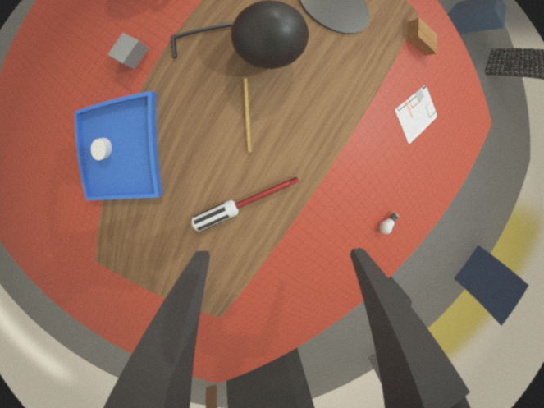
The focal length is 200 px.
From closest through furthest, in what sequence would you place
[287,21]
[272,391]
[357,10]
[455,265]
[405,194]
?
[287,21] → [357,10] → [405,194] → [272,391] → [455,265]

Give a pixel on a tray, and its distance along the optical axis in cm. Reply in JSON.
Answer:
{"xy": [126, 148], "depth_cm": 16.8}

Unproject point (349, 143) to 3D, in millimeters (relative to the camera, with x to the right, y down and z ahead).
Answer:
(89, -70, 210)

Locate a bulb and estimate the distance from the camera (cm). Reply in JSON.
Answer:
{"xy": [388, 223], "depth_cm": 24.7}

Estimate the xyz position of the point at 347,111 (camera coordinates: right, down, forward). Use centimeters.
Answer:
(8.5, -10.4, 19.5)

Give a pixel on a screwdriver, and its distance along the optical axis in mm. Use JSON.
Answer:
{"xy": [232, 208], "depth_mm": 199}

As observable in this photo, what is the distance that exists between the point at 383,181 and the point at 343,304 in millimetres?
234

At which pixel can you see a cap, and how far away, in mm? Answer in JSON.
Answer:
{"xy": [101, 148], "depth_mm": 151}

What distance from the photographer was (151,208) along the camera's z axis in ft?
0.659

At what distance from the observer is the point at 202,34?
0.140m

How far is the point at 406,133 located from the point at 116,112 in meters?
0.355

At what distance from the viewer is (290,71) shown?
171 millimetres

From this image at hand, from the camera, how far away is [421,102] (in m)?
0.200

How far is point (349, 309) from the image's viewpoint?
0.333 meters

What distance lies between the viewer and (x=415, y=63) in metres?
0.177

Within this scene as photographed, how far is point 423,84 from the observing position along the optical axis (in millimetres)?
191

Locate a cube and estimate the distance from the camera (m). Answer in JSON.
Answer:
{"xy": [128, 51], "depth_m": 0.111}

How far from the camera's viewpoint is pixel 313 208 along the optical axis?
23.3cm

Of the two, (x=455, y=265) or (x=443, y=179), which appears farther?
(x=455, y=265)

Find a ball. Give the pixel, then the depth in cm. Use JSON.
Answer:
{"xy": [269, 34], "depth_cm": 10.5}

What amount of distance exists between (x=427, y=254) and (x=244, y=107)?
1.957 meters

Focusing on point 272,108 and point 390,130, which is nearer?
point 272,108

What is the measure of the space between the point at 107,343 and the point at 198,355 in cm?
231.0
